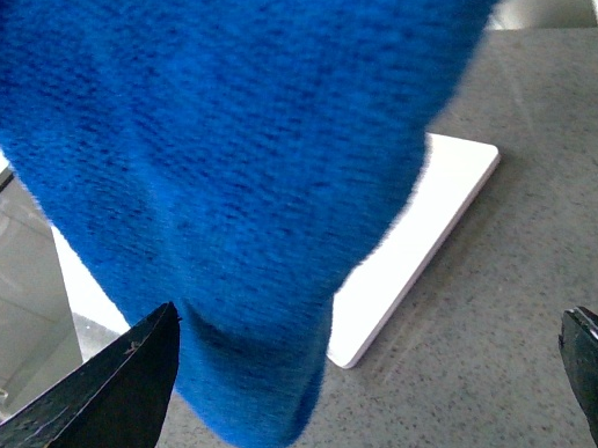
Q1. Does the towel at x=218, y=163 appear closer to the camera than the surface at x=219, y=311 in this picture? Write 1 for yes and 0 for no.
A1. 1

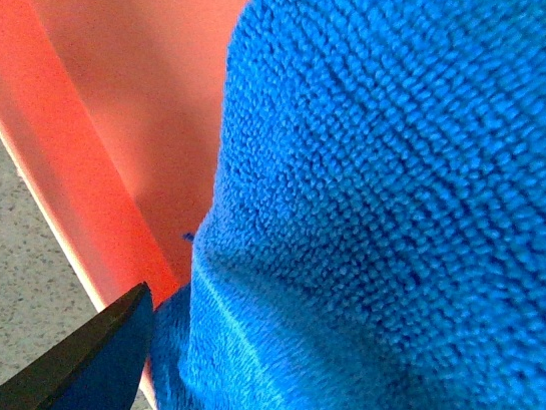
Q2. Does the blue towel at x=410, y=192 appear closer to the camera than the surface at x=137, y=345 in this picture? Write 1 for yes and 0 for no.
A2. 1

